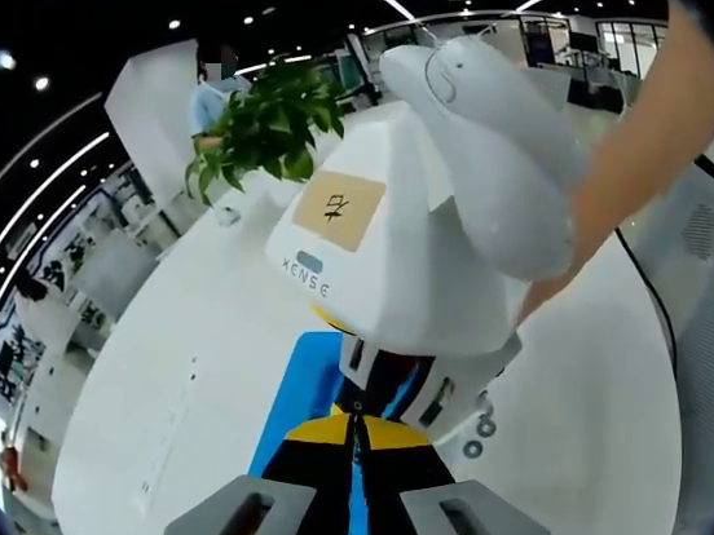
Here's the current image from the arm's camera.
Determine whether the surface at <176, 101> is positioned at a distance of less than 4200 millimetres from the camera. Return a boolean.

true

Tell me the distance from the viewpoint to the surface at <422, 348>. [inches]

I'd say 2.1 inches.

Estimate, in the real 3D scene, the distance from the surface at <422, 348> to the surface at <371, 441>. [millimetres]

The distance is about 53 millimetres.

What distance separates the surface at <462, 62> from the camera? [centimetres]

Roughly 3.2 centimetres.

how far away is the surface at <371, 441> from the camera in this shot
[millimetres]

Somewhere near 81 millimetres.

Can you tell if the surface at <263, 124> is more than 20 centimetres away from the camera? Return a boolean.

true

